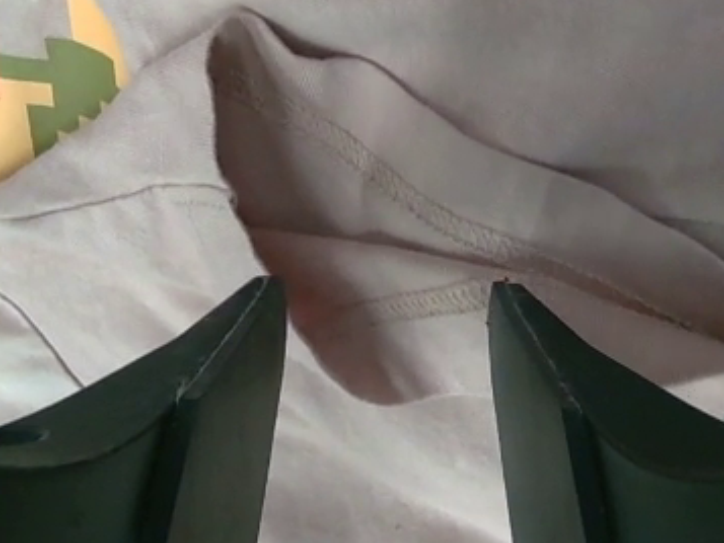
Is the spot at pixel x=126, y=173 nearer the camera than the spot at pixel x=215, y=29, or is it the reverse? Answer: The spot at pixel x=215, y=29
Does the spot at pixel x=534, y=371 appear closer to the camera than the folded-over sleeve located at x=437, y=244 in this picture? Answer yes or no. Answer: Yes
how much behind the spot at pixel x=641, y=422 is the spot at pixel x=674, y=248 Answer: 0.065 m
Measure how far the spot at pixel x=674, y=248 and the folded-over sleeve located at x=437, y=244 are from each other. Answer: 0.048 m
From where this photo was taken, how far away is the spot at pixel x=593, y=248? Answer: 0.153 m
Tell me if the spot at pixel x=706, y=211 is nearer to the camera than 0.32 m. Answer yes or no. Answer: Yes
